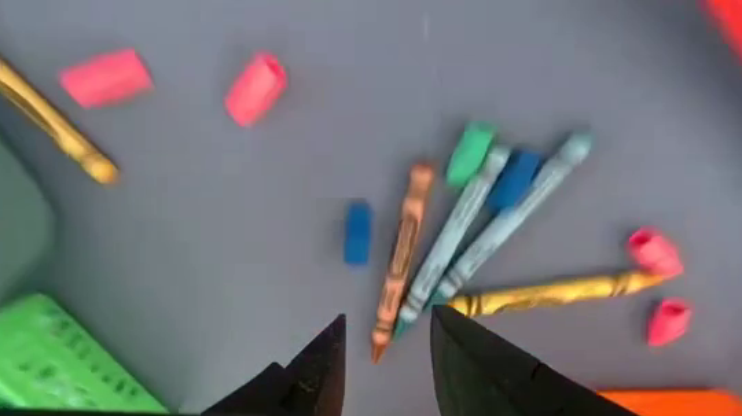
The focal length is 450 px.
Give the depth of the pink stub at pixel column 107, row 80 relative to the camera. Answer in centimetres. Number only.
14.8
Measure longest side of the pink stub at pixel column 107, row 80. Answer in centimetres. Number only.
2.6
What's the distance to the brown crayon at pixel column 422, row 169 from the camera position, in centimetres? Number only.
16.4
